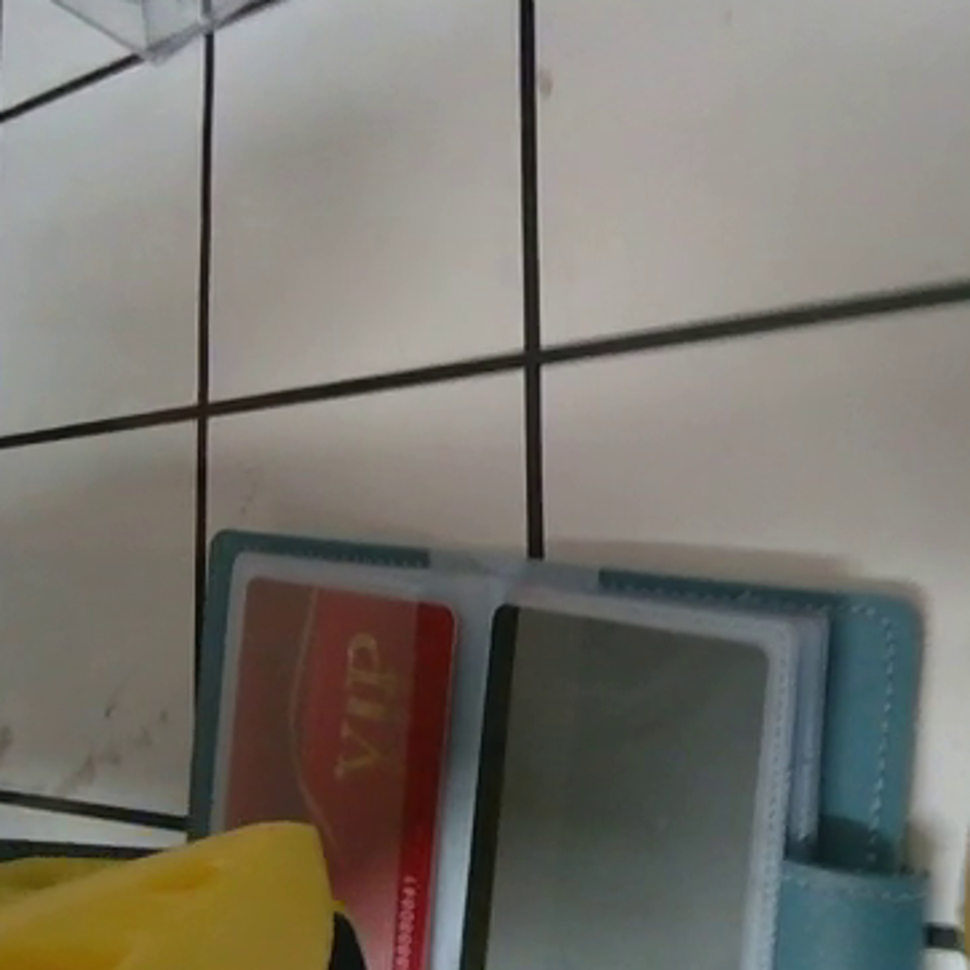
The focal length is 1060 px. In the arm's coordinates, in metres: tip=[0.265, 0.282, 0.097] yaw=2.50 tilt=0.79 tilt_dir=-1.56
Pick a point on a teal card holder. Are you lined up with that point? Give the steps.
Teal card holder: at (869, 714)
Going straight down, the gripper lands at: (924, 763)
Gap right in the picture ≈ -0.007 m
Gap up in the picture ≈ 0.008 m
Picture right, in the arm's axes = (cos(yaw), sin(yaw)) = (cos(2.50), sin(2.50)) = (-0.801, 0.598)
Picture up, in the arm's axes = (-sin(yaw), cos(yaw)) = (-0.598, -0.801)
Move = gap right · picture right + gap up · picture up = -0.007 · (-0.801, 0.598) + 0.008 · (-0.598, -0.801) = (0.001, -0.011) m
Target = tip + move = (0.265, 0.282) + (0.001, -0.011) = (0.266, 0.271) m
Distance to move = √(0.001² + (-0.011)²) = 0.011 m
Lined up (within 0.02 m)? 0.011 < 0.02, so yes
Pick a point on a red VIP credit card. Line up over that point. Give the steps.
Red VIP credit card: at (335, 762)
Going straight down, the gripper lands at: (924, 763)
Gap right in the picture ≈ -0.114 m
Gap up in the picture ≈ -0.003 m
Picture right, in the arm's axes = (cos(yaw), sin(yaw)) = (cos(2.50), sin(2.50)) = (-0.801, 0.598)
Picture up, in the arm's axes = (-sin(yaw), cos(yaw)) = (-0.598, -0.801)
Move = gap right · picture right + gap up · picture up = -0.114 · (-0.801, 0.598) + (-0.003) · (-0.598, -0.801) = (0.093, -0.066) m
Target = tip + move = (0.265, 0.282) + (0.093, -0.066) = (0.358, 0.216) m
Distance to move = √(0.093² + (-0.066)²) = 0.114 m
Already lined up (within 0.02 m)? 0.114 ≥ 0.02, so no
